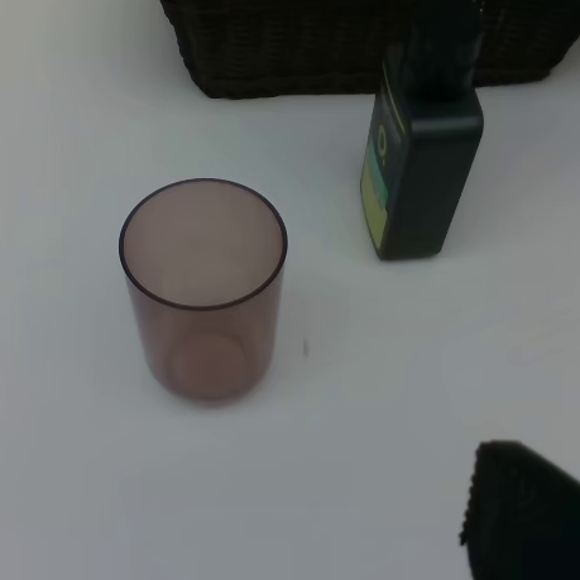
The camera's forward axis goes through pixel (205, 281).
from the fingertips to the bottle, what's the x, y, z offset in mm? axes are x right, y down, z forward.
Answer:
(96, -84, 231)
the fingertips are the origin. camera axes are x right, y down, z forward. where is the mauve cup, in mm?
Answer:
(-5, -26, 257)
